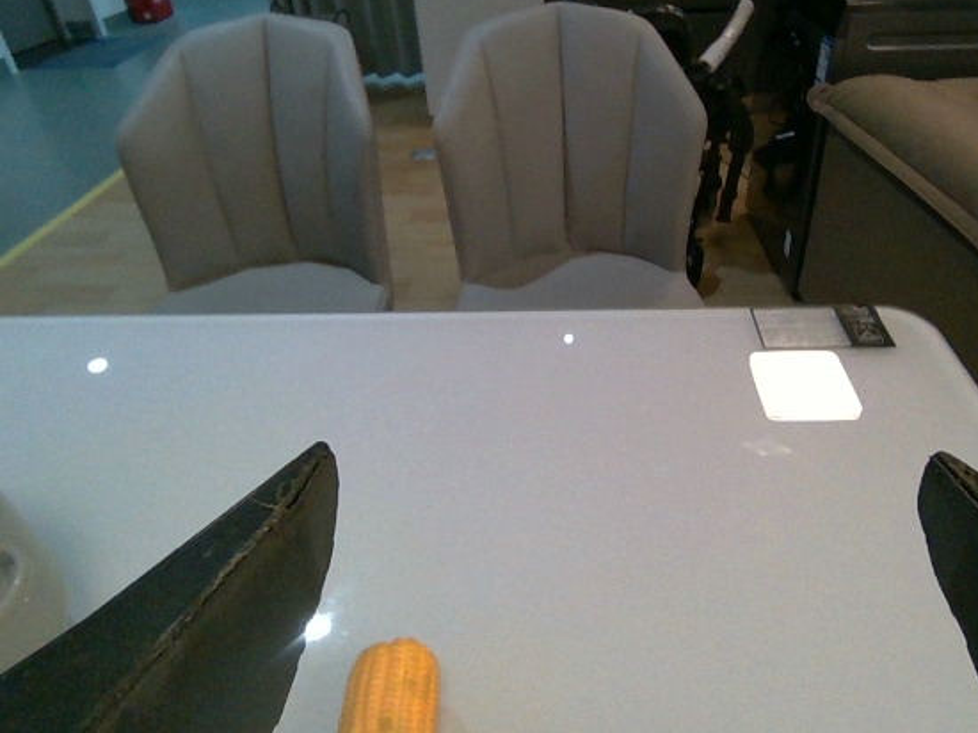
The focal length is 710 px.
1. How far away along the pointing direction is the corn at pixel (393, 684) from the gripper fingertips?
14.8 cm
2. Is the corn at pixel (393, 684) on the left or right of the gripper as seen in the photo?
left
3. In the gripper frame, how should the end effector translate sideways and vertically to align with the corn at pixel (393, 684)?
left: 10.1 cm, down: 28.6 cm
